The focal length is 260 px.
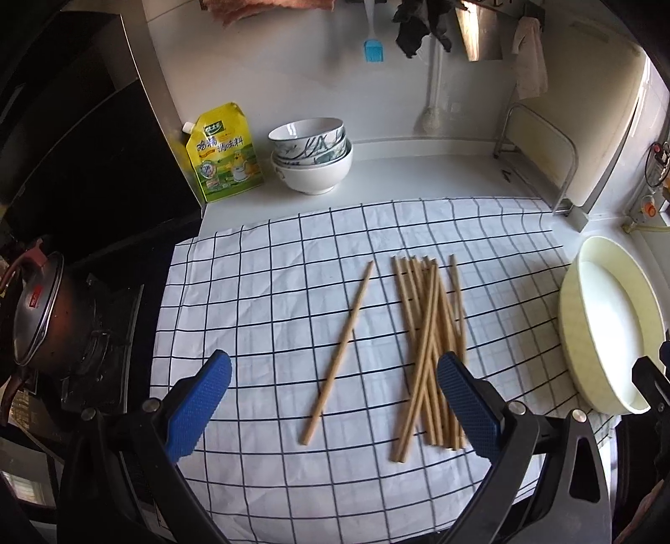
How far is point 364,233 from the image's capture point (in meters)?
0.363

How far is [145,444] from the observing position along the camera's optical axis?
46 mm

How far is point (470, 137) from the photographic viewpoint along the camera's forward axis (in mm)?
455

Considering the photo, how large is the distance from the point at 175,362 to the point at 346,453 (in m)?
0.231

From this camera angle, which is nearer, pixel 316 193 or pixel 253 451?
pixel 253 451

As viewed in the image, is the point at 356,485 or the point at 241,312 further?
the point at 241,312

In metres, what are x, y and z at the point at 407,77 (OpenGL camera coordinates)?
(0.132, 0.370, -0.344)

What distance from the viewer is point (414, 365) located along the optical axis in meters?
0.262

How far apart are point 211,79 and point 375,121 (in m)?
0.315

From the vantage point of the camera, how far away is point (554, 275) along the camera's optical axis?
29.9cm

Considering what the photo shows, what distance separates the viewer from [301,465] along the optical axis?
0.211m

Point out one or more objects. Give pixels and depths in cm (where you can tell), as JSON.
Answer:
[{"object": "white checked cloth", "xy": [268, 293], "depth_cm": 32.7}, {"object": "metal rack", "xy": [540, 163], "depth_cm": 35.0}, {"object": "round cream basin", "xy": [574, 334]}, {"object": "yellow seasoning pouch", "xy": [223, 154], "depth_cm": 40.2}, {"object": "pot", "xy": [42, 309]}]

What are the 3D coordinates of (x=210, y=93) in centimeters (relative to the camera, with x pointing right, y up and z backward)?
(-21.3, 32.3, -31.6)

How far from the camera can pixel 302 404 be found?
0.249 meters

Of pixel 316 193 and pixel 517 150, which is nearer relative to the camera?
pixel 316 193

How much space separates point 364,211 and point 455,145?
0.312 meters

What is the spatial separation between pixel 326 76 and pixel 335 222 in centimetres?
26.6

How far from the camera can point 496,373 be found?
24.3 centimetres
